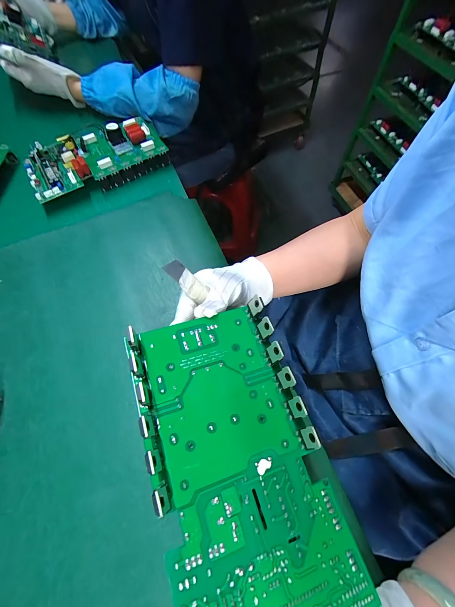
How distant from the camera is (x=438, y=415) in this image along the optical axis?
0.257m

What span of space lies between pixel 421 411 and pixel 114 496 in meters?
0.318

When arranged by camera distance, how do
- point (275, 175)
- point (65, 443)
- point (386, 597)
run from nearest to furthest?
1. point (386, 597)
2. point (65, 443)
3. point (275, 175)

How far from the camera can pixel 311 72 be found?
4.651 ft

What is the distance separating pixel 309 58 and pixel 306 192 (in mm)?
619

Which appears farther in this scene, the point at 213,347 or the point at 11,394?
the point at 11,394

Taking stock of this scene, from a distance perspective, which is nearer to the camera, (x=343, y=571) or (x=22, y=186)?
(x=343, y=571)

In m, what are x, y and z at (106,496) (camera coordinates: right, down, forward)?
(-0.122, 0.193, 0.276)

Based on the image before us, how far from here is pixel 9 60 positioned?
50.4 centimetres

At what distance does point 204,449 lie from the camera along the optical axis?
0.693ft

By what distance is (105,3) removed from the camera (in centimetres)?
68.3

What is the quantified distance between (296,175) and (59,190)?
4.590 ft

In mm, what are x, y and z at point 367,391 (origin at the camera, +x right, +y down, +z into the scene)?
(185, 117, 363)

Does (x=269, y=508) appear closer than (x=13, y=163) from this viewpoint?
Yes

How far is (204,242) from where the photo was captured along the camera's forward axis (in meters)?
0.419

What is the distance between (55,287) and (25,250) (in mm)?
84

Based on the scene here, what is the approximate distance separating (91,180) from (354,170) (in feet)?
3.582

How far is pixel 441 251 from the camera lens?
0.812 ft

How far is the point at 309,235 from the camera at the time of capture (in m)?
0.392

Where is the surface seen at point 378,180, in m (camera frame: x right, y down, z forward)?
(0.597, -0.489, 1.087)

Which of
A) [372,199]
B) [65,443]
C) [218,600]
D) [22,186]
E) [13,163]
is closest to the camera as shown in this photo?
[218,600]

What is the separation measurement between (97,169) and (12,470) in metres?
0.431

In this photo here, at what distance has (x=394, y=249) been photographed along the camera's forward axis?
299 mm
